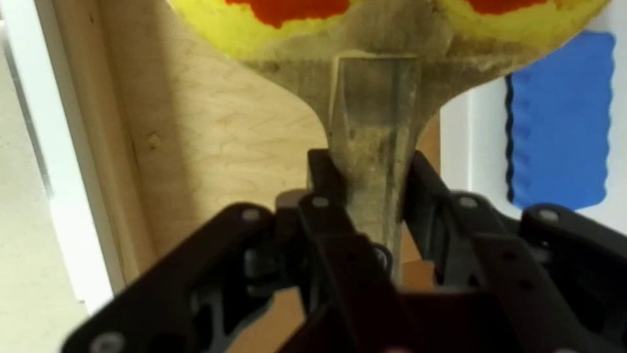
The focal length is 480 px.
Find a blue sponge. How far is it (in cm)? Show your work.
Position in the image: (563, 121)
Edge pixels: (507, 117), (610, 121)
Size in the image = sqrt((610 - 507)^2 + (121 - 117)^2) = 103 px
Actual size ≈ 6.1 cm
Depth = focal length * actual size / size in the image = 480 * 6.1 / 103 = 28.4 cm
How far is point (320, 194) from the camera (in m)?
0.13
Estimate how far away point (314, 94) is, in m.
0.14
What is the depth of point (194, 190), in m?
0.44
